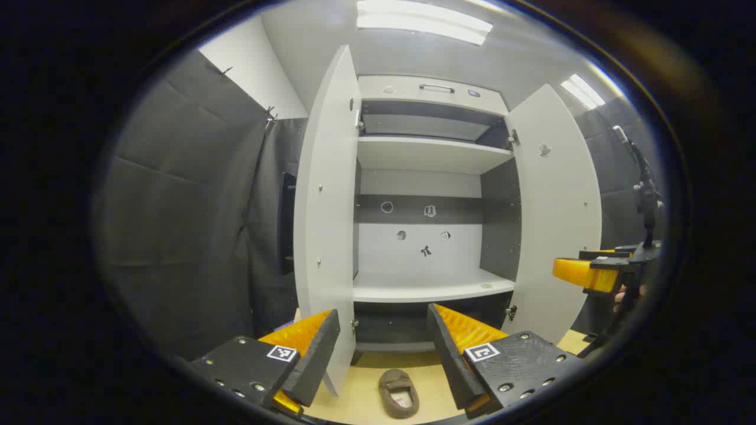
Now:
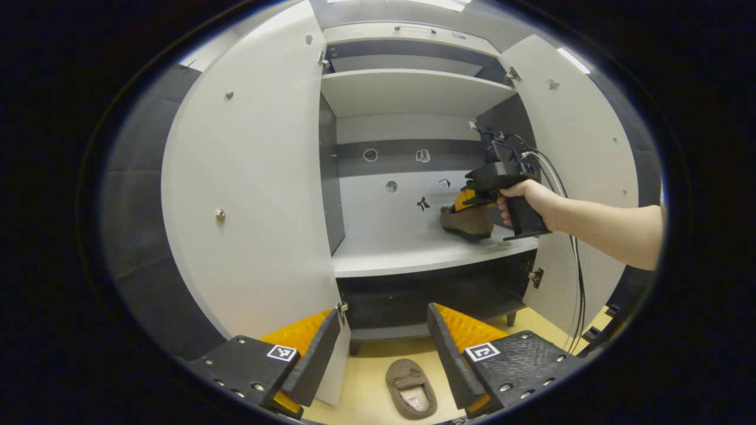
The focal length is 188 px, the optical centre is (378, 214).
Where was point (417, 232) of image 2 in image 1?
[419, 273]
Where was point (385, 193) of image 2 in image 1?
[396, 240]
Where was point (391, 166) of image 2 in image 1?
[403, 217]
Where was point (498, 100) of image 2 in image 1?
[498, 162]
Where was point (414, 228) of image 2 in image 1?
[417, 270]
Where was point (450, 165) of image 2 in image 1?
[452, 220]
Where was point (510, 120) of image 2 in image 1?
[506, 181]
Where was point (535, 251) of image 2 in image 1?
[512, 292]
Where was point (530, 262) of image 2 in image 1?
[508, 301]
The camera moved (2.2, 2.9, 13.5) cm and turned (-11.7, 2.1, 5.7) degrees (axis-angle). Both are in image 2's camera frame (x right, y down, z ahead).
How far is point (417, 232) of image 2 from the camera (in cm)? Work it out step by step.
In image 1: (419, 273)
Lens distortion: too large to triangulate
Estimated depth ≈ 57.5 cm
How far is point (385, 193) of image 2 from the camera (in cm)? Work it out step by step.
In image 1: (396, 240)
Lens distortion: small
Without the rotation = (396, 240) rotated by (11.7, -2.1, -5.7) degrees = (390, 200)
Shift in y = 200 − 193 = 7 px, too small to triangulate
Estimated depth ≈ 55.9 cm
